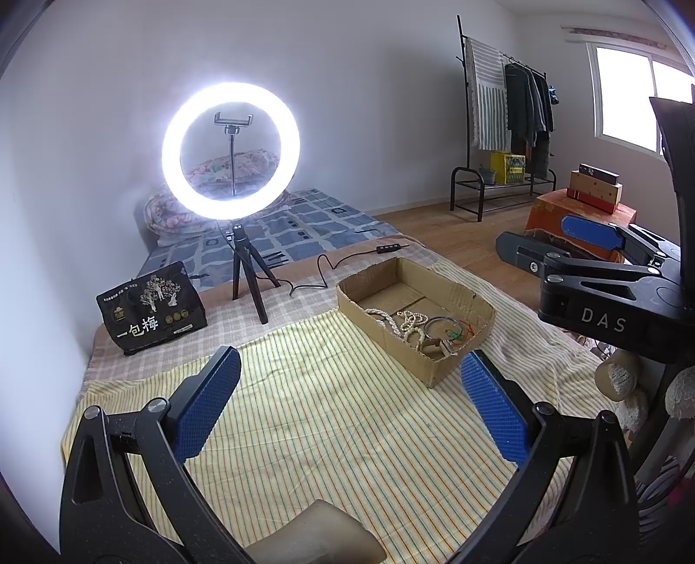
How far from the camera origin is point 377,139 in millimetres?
1781

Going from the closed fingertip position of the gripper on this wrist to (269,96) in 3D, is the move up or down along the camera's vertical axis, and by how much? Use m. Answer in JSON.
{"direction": "up", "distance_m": 0.345}

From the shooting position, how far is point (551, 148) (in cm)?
206.8

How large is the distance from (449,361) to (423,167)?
203.1 cm

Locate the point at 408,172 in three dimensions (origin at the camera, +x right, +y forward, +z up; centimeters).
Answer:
(47.5, 200.0, 81.8)

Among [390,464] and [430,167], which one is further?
[430,167]

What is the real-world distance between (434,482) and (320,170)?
5.892 ft

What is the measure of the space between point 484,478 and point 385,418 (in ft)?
0.527

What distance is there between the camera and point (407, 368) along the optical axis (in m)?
0.385

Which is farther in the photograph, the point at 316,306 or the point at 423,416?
the point at 316,306

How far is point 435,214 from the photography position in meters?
1.982

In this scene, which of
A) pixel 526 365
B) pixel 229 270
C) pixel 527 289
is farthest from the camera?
pixel 527 289

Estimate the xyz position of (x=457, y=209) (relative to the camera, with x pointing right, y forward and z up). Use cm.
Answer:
(90.9, 207.2, 54.4)

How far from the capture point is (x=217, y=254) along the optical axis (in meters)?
0.879

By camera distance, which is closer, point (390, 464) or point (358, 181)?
point (390, 464)

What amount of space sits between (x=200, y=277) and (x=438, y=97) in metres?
2.177

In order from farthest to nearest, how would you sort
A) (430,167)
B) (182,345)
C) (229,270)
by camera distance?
(430,167), (229,270), (182,345)

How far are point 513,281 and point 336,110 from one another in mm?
1510

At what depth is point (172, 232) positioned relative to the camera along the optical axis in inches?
40.45

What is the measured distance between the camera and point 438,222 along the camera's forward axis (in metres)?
1.843

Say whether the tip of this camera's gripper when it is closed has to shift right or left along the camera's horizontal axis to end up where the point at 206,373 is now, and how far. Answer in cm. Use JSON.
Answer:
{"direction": "left", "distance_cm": 5.4}

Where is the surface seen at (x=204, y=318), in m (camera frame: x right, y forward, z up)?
(-0.311, 0.512, -0.096)

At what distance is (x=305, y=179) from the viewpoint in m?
1.713

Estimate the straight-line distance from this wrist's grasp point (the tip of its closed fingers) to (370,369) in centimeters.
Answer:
28.8

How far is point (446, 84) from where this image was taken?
5.729 feet

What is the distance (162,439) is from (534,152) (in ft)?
9.212

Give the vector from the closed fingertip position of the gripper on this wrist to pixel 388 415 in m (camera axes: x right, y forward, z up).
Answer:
(0.053, 0.192, -0.156)
